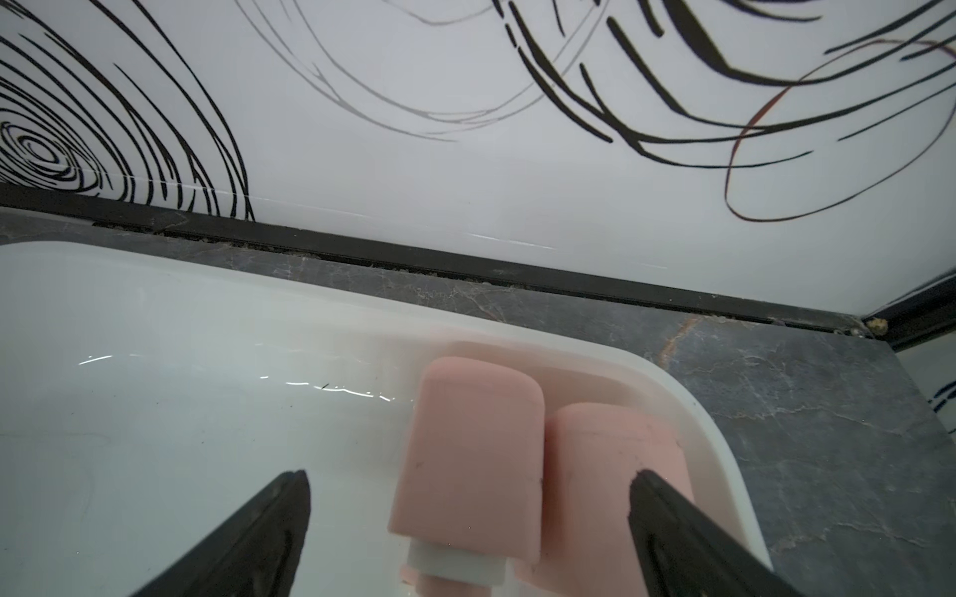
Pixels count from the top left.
Euclidean distance to the white tray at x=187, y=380 from fingertips: 0.181 m
